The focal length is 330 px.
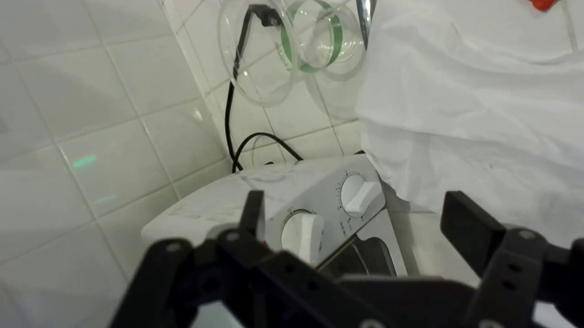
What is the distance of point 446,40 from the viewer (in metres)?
0.278

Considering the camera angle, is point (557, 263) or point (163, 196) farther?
point (163, 196)

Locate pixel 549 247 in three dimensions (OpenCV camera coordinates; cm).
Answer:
(8.6, 2.8, 11.3)

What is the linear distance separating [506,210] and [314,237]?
164 millimetres

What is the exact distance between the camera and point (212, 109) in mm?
584

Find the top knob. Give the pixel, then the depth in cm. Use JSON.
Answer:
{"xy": [302, 234], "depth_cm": 26.3}

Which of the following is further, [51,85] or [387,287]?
[51,85]

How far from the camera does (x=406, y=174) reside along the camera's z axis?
310 mm

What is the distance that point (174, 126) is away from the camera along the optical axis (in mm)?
548

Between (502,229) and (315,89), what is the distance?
0.299m

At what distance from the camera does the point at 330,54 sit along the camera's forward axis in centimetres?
30.6

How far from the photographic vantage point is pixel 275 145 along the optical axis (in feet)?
1.623

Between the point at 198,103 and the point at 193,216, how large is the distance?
0.940 feet

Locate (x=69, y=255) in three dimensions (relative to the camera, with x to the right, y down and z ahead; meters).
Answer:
(-0.291, 0.118, 0.436)

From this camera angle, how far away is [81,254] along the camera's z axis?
444 millimetres

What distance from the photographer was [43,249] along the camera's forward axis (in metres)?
0.420

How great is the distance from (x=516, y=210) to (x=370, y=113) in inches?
5.67

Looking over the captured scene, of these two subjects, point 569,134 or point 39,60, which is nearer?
point 569,134
